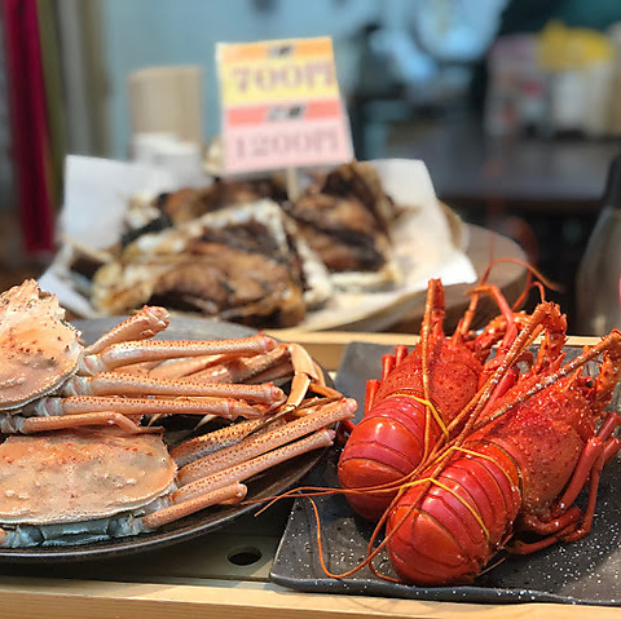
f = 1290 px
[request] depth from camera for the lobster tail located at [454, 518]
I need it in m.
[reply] 0.736 m
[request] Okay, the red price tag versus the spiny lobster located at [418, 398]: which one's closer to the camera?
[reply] The spiny lobster
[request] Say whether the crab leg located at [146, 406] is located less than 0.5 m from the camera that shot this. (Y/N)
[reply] N
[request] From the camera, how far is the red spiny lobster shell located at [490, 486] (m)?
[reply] 0.759 m
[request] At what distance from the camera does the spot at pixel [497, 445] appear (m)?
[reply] 0.785 m
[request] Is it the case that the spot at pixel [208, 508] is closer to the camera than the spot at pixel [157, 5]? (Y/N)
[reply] Y
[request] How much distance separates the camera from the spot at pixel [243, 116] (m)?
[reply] 1.175 m
